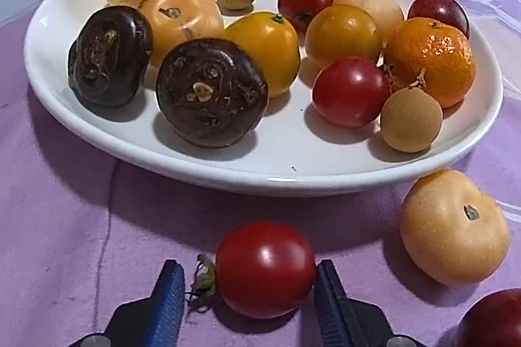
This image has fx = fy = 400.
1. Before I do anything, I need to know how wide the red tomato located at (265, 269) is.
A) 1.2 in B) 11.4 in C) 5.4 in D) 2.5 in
A) 1.2 in
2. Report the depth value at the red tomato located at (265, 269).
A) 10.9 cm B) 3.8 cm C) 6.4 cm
A) 10.9 cm
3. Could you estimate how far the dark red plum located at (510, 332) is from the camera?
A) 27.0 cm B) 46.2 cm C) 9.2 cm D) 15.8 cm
C) 9.2 cm
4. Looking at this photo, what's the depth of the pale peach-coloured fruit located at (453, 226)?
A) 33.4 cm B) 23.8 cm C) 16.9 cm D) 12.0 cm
D) 12.0 cm
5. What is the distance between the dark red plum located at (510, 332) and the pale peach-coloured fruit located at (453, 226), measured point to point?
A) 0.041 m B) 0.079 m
A) 0.041 m
